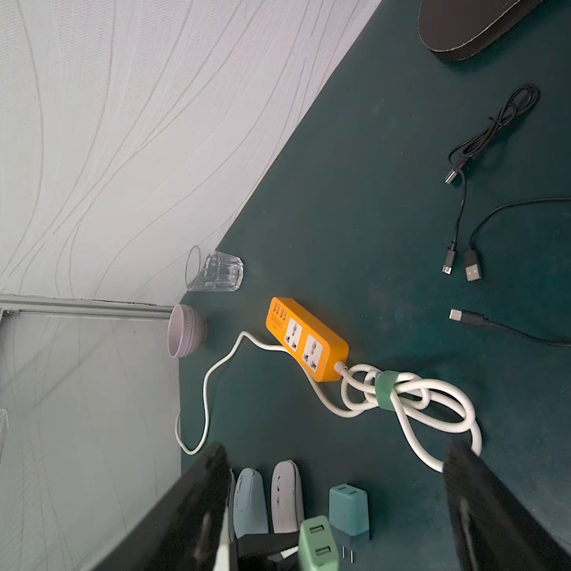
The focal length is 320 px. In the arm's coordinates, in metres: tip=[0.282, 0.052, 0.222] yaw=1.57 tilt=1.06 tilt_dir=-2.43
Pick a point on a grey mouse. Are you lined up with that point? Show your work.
Grey mouse: at (288, 496)
Going straight down, the gripper lands at: (559, 410)
Gap right in the image ~ -0.324 m
Gap up in the image ~ -0.128 m
Image right, in the arm's axes = (cos(yaw), sin(yaw)) = (cos(1.57), sin(1.57)) = (0.001, 1.000)
Image up, in the arm's axes = (-sin(yaw), cos(yaw)) = (-1.000, 0.001)
Move = gap right * image right + gap up * image up = -0.324 * (0.001, 1.000) + (-0.128) * (-1.000, 0.001) = (0.128, -0.324) m
Goal = tip + move = (0.282, 0.052) + (0.128, -0.324) = (0.410, -0.272) m
Distance to move = sqrt(0.128**2 + (-0.324)**2) = 0.348 m
Lined up (within 0.02 m)? 0.348 >= 0.02, so no
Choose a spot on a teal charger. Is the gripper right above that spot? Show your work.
Teal charger: at (348, 510)
Going straight down, the gripper lands at: (559, 410)
Gap right in the image ~ -0.199 m
Gap up in the image ~ -0.108 m
Image right, in the arm's axes = (cos(yaw), sin(yaw)) = (cos(1.57), sin(1.57)) = (0.001, 1.000)
Image up, in the arm's axes = (-sin(yaw), cos(yaw)) = (-1.000, 0.001)
Move = gap right * image right + gap up * image up = -0.199 * (0.001, 1.000) + (-0.108) * (-1.000, 0.001) = (0.108, -0.199) m
Goal = tip + move = (0.282, 0.052) + (0.108, -0.199) = (0.390, -0.147) m
Distance to move = sqrt(0.108**2 + (-0.199)**2) = 0.226 m
Lined up (within 0.02 m)? 0.226 >= 0.02, so no
